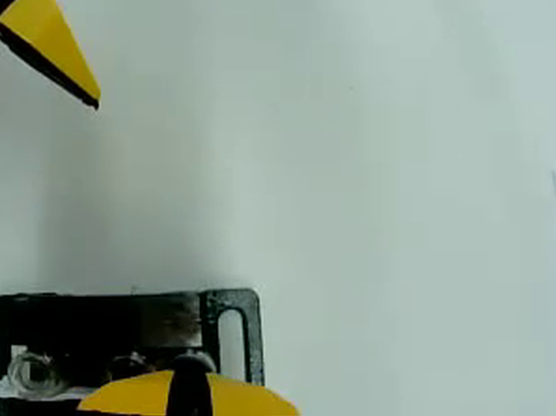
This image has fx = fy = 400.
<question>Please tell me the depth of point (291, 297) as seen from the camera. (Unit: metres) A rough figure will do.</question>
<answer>It's 0.20 m away.</answer>
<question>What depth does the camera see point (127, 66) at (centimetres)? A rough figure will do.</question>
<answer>Close to 21 cm.</answer>
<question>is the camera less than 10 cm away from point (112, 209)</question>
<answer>No</answer>
